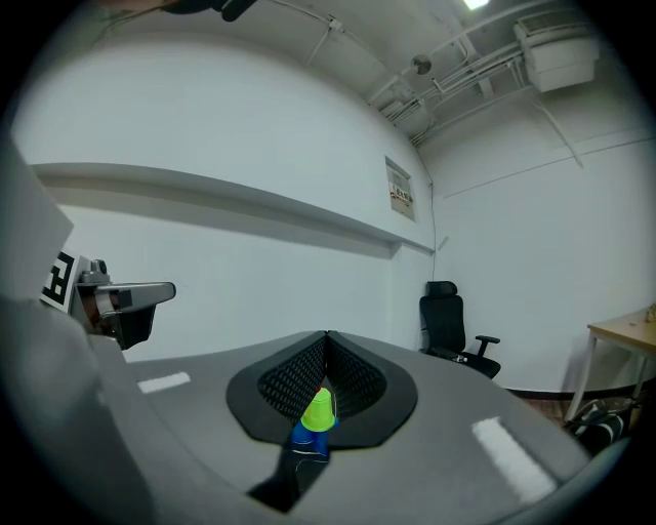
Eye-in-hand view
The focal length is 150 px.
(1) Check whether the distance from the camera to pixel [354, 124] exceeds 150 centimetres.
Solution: No
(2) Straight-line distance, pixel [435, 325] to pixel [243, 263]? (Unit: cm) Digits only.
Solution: 156.2
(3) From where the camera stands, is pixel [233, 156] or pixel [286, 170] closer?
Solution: pixel [233, 156]
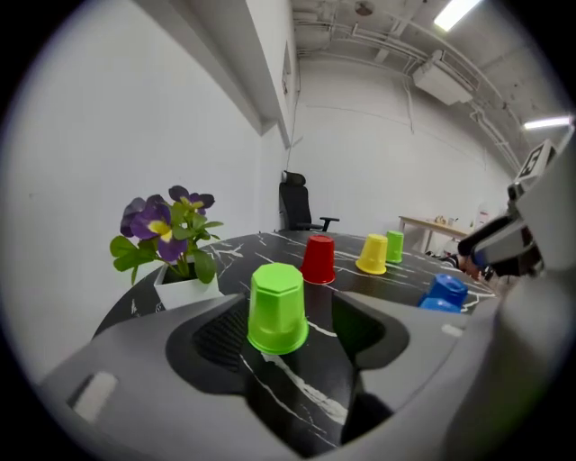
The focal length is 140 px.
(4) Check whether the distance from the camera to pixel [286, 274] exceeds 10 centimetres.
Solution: Yes
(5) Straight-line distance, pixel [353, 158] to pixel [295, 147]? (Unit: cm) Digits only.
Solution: 74.8
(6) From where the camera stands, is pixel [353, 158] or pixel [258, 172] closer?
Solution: pixel [258, 172]
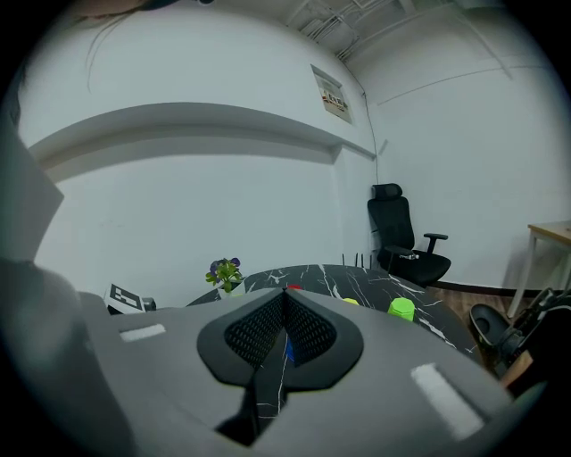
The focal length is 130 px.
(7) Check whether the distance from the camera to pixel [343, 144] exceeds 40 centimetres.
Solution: Yes
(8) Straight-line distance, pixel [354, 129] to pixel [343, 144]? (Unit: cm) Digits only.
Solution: 24.7
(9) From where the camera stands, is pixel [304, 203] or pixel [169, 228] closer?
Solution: pixel [169, 228]
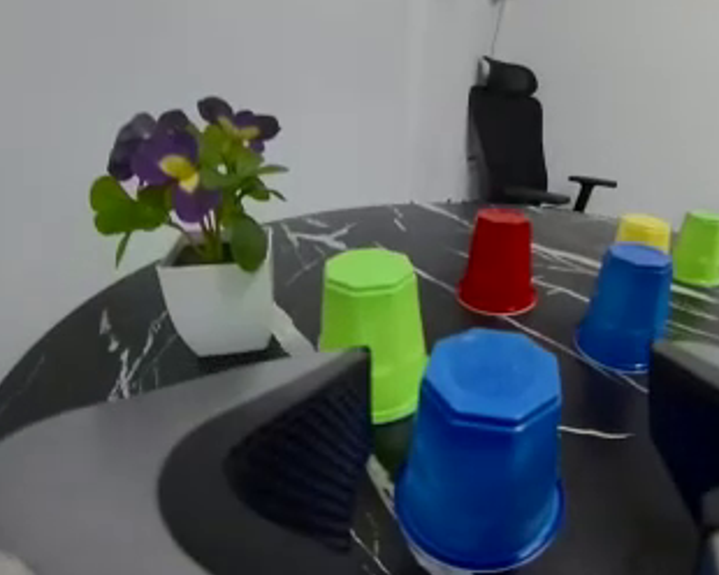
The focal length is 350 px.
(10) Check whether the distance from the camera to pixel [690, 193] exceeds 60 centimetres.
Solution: Yes
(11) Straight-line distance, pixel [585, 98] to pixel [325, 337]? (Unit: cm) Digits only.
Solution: 171.7
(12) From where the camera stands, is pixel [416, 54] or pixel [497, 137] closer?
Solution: pixel [416, 54]
